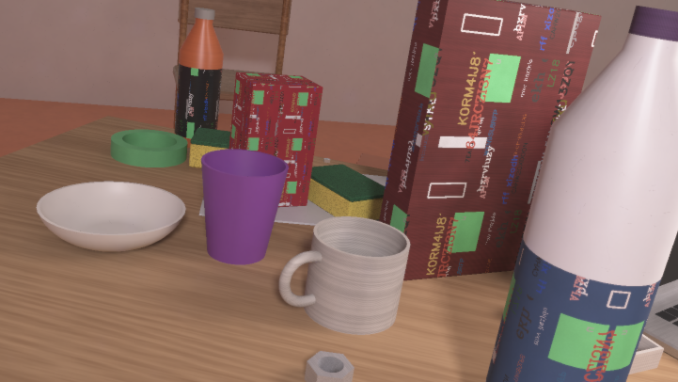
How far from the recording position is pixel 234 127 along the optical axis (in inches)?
31.75

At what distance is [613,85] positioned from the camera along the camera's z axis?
1.201ft

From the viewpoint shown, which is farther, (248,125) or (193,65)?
(193,65)

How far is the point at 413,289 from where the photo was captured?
0.669 meters

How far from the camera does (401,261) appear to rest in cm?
56.6

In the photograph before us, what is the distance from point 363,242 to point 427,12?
0.231 m

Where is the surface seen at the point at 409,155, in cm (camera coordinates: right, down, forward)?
(7.1, -3.6, 64.5)

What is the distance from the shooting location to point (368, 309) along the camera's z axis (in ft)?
1.854

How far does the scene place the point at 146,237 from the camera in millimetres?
627

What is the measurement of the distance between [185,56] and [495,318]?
0.603 meters

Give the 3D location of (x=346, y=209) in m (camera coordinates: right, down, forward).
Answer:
(0.009, 0.023, 0.795)

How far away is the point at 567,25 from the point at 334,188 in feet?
1.095

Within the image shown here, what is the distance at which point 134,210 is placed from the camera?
72.7 centimetres

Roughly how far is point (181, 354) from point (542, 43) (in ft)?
1.478

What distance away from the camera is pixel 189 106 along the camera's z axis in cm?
98.5

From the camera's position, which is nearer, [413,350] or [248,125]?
[413,350]

